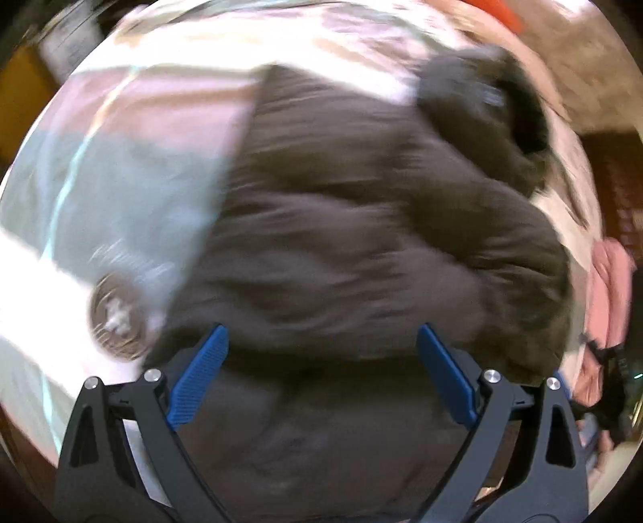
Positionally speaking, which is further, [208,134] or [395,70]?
[395,70]

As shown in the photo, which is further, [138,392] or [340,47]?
[340,47]

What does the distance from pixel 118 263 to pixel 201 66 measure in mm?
241

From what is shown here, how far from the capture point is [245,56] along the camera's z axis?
0.718ft

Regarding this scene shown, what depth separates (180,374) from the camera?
7.1 cm

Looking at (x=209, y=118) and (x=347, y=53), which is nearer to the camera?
(x=209, y=118)

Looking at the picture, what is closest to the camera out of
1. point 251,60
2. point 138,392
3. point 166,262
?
point 138,392

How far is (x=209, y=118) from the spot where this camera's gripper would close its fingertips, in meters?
0.213

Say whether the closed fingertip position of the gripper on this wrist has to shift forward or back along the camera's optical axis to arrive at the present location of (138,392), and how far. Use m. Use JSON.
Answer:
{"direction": "back", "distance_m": 0.076}

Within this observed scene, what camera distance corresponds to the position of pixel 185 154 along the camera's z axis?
7.24 inches

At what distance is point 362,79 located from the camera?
257 mm

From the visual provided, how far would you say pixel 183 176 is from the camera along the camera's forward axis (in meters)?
0.180

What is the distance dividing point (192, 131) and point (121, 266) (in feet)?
0.461

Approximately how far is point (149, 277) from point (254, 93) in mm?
207

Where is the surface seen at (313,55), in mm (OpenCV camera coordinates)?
(-10, -264, 243)

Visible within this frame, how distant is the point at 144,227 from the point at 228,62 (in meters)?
0.219

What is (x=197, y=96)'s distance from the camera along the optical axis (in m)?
0.198

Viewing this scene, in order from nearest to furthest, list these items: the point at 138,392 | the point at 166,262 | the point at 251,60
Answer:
the point at 138,392
the point at 166,262
the point at 251,60

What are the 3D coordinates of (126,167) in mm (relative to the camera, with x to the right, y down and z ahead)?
(-192, -89, 175)

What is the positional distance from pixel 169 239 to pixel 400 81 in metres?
0.351

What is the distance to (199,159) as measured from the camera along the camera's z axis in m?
0.185

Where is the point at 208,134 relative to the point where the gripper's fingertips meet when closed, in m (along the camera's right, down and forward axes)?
(-0.105, -0.150, 0.062)

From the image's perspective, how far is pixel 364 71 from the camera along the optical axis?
0.854 feet

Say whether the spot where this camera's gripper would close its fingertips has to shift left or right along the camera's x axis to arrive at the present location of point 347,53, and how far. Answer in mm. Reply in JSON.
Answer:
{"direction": "right", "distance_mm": 37}

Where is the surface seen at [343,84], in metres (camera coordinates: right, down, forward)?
(0.026, -0.209, 0.244)

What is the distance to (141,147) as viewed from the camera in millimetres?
179

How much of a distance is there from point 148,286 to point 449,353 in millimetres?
206
